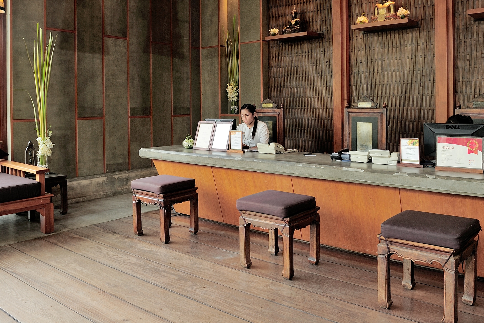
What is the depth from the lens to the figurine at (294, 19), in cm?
602.7
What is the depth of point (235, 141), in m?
4.35
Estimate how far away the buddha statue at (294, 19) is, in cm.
602.7
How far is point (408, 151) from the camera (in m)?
3.25
